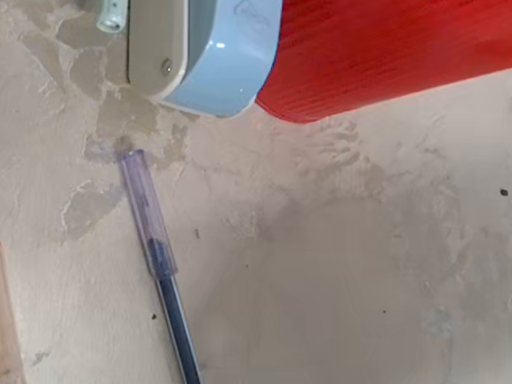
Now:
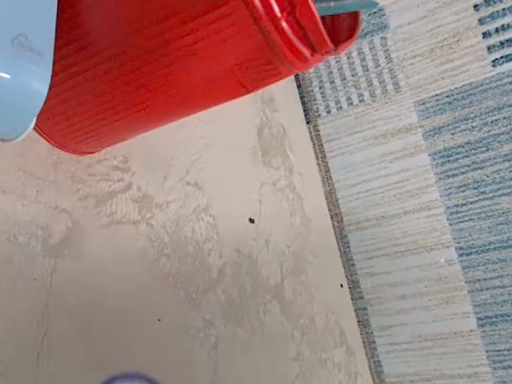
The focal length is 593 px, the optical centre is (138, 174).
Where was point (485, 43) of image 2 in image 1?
out of view
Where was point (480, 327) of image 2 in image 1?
out of view
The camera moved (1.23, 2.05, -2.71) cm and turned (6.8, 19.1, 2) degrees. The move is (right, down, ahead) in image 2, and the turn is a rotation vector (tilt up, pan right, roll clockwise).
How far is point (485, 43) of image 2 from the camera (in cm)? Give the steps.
Match in image 1: out of view, so can't triangulate
Depth ≈ 62.6 cm
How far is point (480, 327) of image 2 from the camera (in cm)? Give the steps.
Match in image 1: out of view, so can't triangulate
Depth ≈ 62.7 cm
